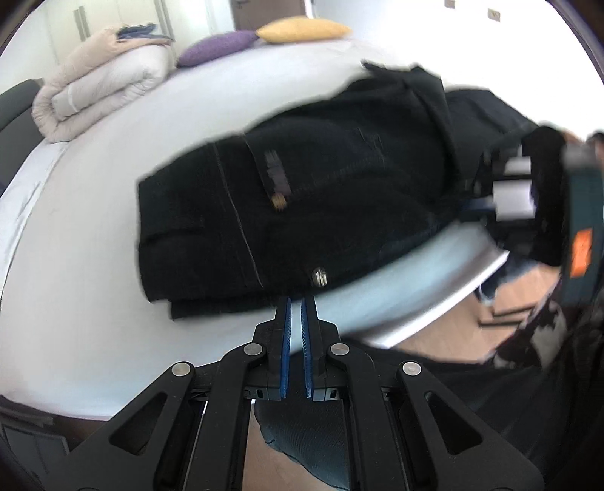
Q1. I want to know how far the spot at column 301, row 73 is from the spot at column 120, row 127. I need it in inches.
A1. 22.3 inches or so.

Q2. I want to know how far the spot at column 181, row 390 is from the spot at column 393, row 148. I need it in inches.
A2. 9.8 inches or so.

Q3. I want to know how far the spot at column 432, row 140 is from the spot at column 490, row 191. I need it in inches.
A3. 3.4 inches or so.

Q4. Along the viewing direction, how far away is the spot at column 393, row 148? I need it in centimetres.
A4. Roughly 21.0 centimetres from the viewpoint.

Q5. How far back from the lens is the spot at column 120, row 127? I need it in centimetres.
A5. It's 49.5 centimetres away.

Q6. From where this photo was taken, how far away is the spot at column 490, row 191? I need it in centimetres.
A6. Its depth is about 17.4 centimetres.

